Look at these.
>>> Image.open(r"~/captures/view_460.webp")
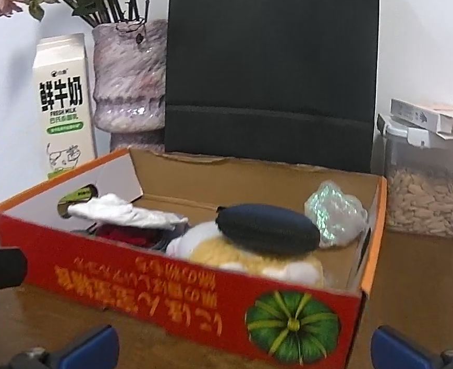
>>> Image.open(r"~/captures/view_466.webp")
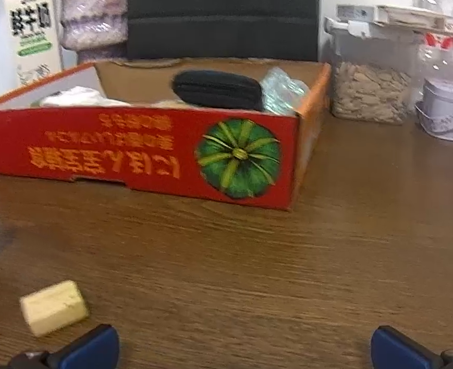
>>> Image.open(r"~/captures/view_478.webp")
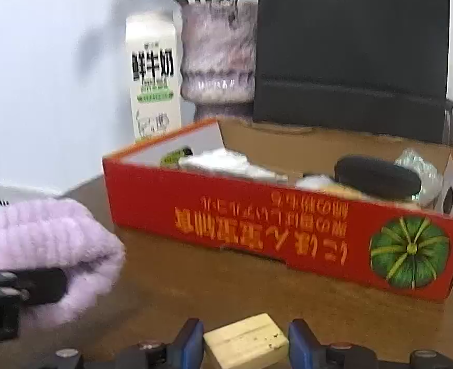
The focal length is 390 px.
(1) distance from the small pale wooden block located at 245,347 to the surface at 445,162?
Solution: roughly 15.3 inches
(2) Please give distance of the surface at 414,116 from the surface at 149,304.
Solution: roughly 14.7 inches
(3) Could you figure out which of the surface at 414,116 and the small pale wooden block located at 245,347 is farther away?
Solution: the surface at 414,116
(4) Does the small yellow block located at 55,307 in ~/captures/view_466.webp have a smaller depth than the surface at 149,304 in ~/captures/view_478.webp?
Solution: yes
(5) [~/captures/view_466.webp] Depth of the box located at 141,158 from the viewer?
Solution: roughly 11.3 inches
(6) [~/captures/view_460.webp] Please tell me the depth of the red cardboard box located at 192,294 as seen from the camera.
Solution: roughly 9.4 inches
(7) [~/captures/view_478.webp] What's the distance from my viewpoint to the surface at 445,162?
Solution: roughly 16.2 inches
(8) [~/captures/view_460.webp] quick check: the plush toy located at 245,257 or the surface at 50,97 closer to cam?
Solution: the plush toy located at 245,257
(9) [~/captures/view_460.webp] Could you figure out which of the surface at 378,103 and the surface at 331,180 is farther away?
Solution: the surface at 378,103
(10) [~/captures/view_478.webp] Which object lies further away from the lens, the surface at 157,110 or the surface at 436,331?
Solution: the surface at 157,110
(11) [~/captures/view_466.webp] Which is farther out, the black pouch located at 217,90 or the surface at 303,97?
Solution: the surface at 303,97
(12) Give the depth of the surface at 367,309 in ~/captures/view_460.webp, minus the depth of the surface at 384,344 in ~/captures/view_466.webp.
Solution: 6.8 inches
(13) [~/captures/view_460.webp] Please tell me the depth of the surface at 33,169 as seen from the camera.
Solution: roughly 29.7 inches
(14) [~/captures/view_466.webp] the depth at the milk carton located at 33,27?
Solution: roughly 18.7 inches
